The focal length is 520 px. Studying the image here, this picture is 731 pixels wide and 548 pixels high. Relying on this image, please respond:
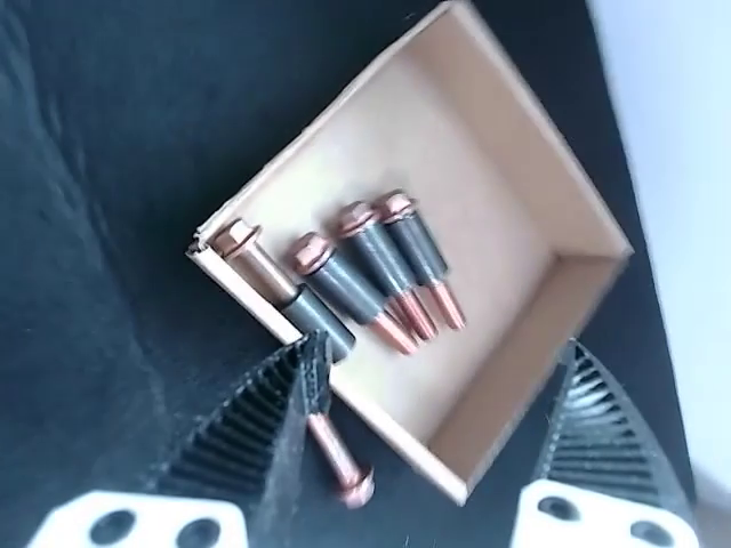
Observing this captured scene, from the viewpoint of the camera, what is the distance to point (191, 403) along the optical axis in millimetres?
221

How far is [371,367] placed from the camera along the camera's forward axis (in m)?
0.252

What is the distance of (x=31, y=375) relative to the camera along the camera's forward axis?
193mm

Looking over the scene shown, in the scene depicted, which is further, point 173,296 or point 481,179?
point 481,179

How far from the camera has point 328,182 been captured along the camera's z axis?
0.240 meters

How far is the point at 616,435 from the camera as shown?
0.096 metres

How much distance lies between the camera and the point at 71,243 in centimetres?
19.6

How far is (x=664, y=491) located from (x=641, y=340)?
302 mm

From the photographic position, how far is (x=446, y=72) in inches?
10.11

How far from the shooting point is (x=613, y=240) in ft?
0.905

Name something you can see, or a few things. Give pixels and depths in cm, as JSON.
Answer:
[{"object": "cardboard box", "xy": [503, 171], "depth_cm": 28.7}, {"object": "bare copper bolt", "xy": [337, 458], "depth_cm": 24.2}]

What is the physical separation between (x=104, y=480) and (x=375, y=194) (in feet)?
0.551

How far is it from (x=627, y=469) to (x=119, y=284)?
0.183 metres

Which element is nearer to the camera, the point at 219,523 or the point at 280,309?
the point at 219,523

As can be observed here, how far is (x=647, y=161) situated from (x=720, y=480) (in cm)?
23.8

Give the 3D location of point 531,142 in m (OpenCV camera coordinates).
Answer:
(0.086, -0.062, 0.260)

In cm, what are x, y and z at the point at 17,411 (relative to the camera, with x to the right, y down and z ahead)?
(-12.7, 5.4, 19.2)

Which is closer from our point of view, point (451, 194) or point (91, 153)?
point (91, 153)
